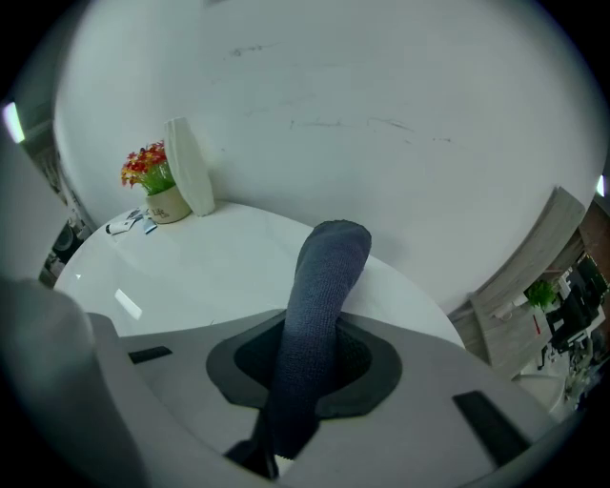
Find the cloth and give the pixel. (324, 295)
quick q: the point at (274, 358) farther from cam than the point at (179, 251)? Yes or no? no
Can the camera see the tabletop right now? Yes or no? yes
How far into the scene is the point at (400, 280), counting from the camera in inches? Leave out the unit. 7.0
